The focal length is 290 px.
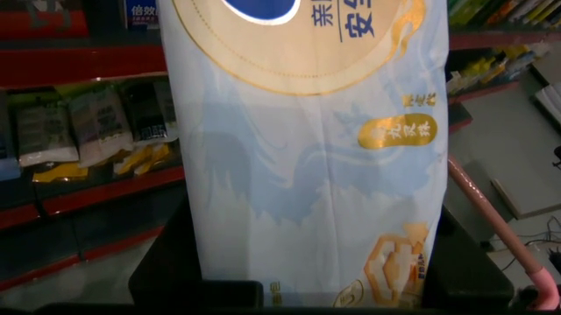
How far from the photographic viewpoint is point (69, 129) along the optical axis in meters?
0.62

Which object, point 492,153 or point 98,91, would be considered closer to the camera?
point 98,91

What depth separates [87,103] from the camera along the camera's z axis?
0.62m

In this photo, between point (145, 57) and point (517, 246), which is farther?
point (517, 246)

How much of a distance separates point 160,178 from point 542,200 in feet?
8.26

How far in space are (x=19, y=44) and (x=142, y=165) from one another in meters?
0.39

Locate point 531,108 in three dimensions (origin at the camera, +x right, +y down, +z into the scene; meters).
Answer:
(2.164, -0.427, 2.414)

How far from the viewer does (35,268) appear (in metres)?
0.84

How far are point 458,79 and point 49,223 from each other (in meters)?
1.54

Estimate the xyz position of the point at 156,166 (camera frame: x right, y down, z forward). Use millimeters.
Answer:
(-282, 19, 660)

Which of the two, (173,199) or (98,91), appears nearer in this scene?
(98,91)

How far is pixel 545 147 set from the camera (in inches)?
89.23

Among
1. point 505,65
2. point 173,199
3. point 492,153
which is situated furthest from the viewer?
point 492,153

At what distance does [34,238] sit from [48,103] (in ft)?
1.60

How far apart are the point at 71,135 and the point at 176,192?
46.4cm

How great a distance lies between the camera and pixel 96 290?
92.7 centimetres

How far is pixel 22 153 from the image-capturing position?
1.826 ft

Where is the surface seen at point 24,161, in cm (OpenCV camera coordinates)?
(-49.6, 0.5, 55.6)

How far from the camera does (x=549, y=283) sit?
1.639 ft

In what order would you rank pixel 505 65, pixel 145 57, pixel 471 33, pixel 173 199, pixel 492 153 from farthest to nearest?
pixel 492 153 > pixel 505 65 > pixel 173 199 > pixel 471 33 > pixel 145 57

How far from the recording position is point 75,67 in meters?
0.30

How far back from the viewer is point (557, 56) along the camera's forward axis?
254.1cm

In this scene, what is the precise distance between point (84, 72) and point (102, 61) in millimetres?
22
